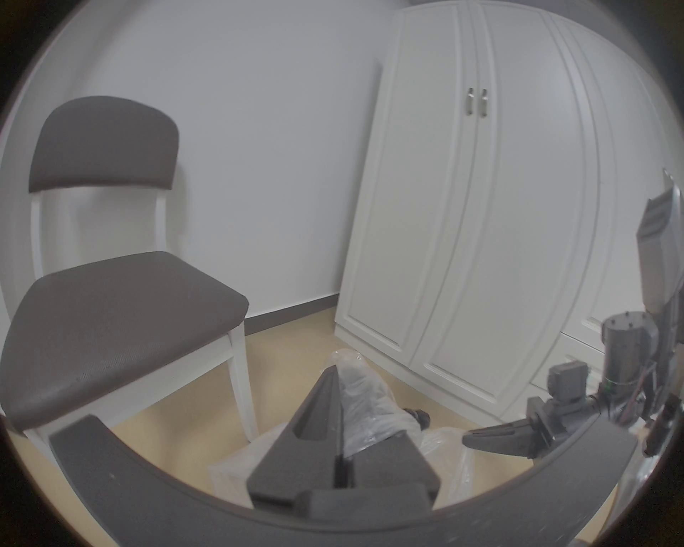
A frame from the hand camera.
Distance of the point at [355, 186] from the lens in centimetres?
96.0 cm.
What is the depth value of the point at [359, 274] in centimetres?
75.4 cm.
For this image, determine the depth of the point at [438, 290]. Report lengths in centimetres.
55.2 cm.
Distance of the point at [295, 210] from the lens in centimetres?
75.1 cm.
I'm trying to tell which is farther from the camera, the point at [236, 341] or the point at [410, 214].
The point at [410, 214].
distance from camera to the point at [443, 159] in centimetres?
47.9 cm.
